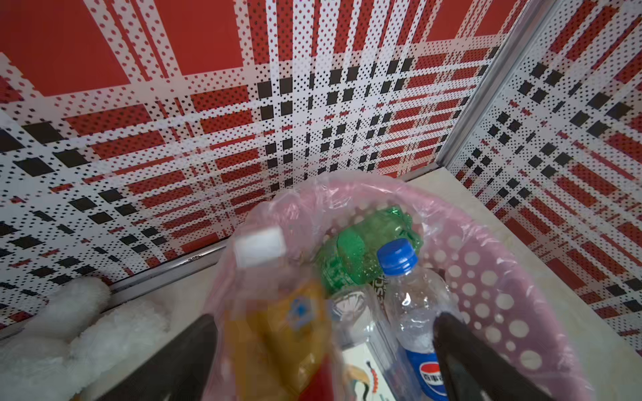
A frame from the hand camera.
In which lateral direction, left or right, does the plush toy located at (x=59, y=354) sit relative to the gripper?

left

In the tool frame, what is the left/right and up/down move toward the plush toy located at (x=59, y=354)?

left by 318 mm, down by 190 mm

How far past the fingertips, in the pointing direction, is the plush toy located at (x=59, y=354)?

around 100 mm

